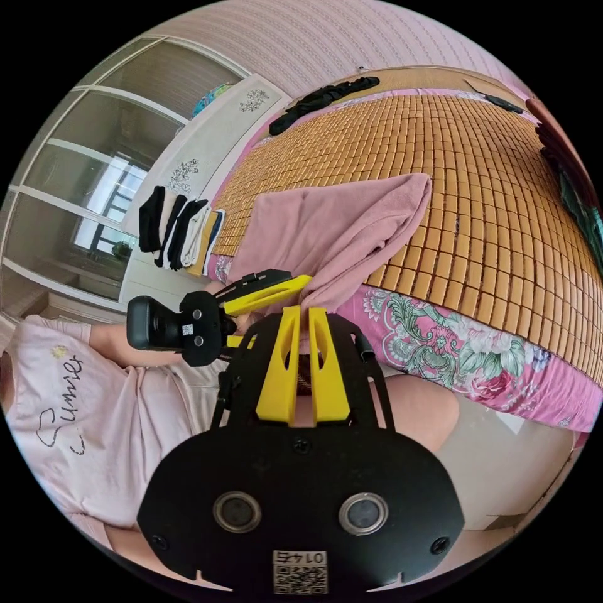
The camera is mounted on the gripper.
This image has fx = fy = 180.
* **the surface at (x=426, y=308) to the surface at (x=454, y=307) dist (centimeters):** 4.2
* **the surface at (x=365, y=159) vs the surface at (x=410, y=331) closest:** surface at (x=410, y=331)
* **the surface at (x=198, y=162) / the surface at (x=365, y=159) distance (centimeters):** 127.9
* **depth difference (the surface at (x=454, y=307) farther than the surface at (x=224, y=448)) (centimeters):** 14.4
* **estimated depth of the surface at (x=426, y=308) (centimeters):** 21.3
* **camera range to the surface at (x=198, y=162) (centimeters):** 88.6
